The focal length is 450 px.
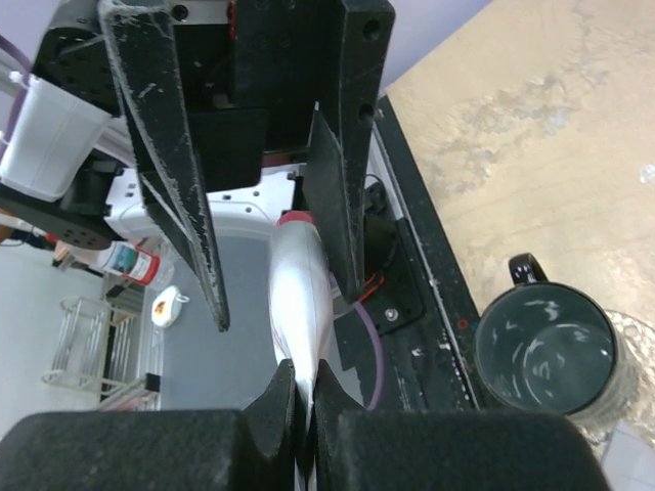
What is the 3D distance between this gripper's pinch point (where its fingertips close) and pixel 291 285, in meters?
0.03

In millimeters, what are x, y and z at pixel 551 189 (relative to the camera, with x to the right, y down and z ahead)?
(214, -53, 431)

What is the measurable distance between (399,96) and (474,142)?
16.8 cm

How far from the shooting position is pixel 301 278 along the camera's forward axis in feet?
0.54

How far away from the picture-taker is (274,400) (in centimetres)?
9.6

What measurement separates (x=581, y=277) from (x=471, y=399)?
0.468 ft

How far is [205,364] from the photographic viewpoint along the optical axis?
26.72 inches

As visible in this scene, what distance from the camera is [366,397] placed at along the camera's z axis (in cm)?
46.5

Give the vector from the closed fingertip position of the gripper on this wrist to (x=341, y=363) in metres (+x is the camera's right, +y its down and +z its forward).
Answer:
(0.023, 0.098, 0.362)

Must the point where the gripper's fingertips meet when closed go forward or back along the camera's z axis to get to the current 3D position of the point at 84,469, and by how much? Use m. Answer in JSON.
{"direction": "back", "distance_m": 0.116}

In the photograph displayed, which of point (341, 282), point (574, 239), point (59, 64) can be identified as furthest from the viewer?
point (574, 239)

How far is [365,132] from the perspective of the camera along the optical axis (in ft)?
0.61

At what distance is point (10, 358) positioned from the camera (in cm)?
227.7

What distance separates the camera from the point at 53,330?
2512mm

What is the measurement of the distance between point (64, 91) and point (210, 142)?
148mm

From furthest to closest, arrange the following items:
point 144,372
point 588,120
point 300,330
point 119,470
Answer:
1. point 144,372
2. point 588,120
3. point 300,330
4. point 119,470

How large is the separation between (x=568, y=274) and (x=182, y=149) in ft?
1.16

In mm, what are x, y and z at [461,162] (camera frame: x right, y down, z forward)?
(153, -96, 517)

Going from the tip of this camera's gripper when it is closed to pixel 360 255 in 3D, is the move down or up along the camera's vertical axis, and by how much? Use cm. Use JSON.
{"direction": "up", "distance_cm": 3.4}

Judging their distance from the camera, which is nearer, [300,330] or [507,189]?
[300,330]

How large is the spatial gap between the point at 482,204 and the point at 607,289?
15.1 cm

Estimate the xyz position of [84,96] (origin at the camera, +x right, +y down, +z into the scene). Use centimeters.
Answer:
(-15.7, -9.6, 28.1)

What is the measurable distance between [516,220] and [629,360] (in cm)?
16.5

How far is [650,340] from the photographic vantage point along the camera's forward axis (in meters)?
0.33

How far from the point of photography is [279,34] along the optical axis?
173 mm

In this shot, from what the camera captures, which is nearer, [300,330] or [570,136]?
[300,330]

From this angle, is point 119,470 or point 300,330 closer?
point 119,470
